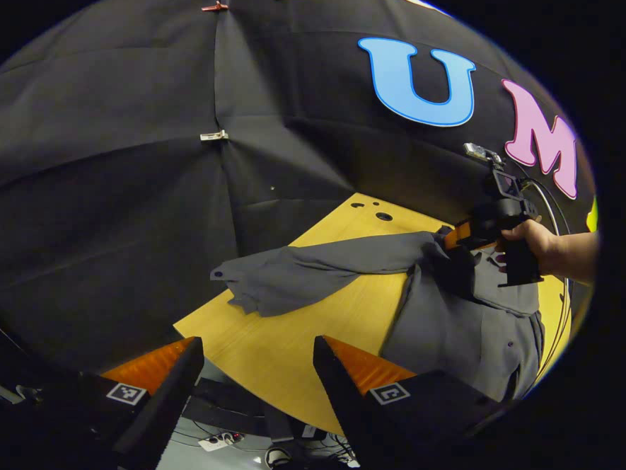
Q: How far is the spot at pixel 384,336 from where the picture was taken? Report lengths in inches. Just the number.
A: 11.5
Q: Straight-line distance, the yellow wooden table near 294,348 to the spot at pixel 384,336? Report lengths in inches. Just the number.
A: 5.2
Q: How far off is the yellow wooden table near 294,348 from whoever took this picture? Report lengths in inches. Just the number.
A: 10.3
Q: How much distance separates the camera from the spot at pixel 437,260? Report lengths in inches. Just the number.
A: 18.2
Q: Okay, the spot at pixel 169,325 versus the spot at pixel 340,284: which one's closer to the camera?
A: spot at pixel 340,284
